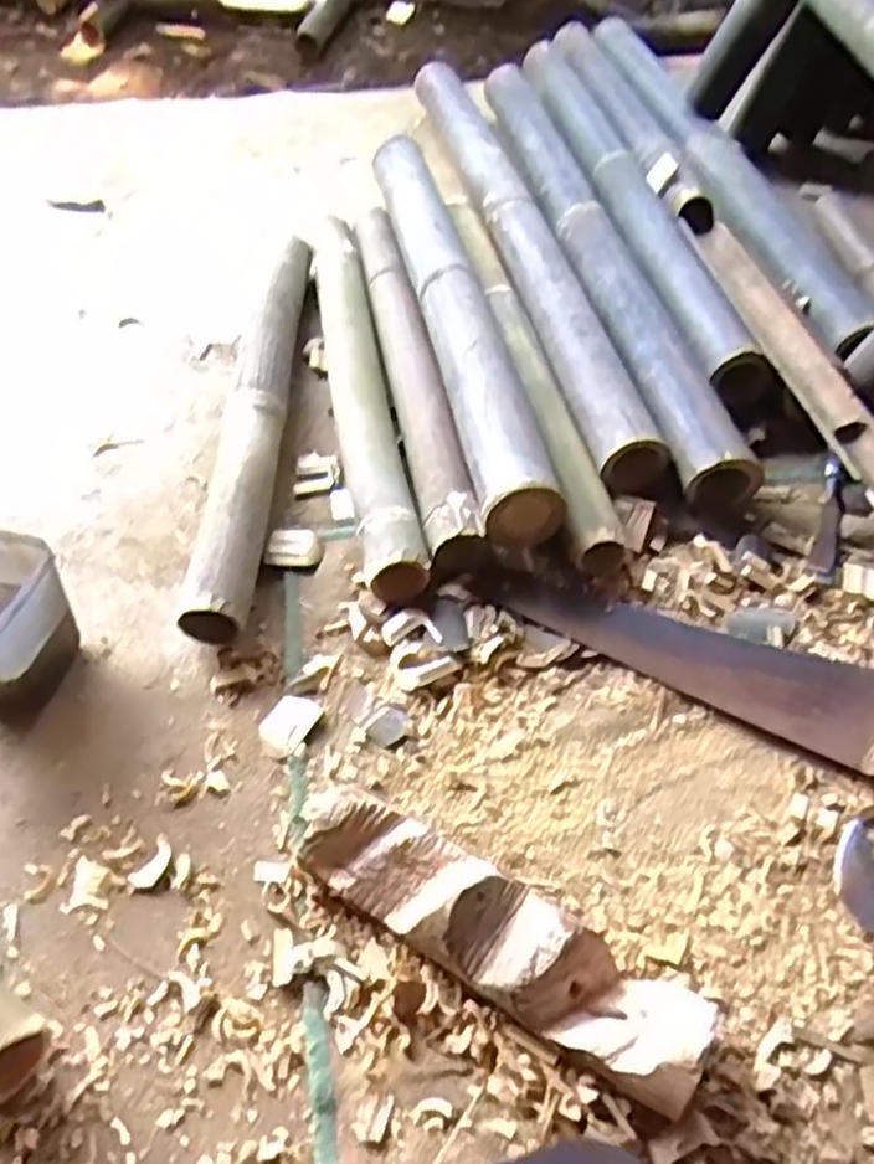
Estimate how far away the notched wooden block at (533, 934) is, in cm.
61.9
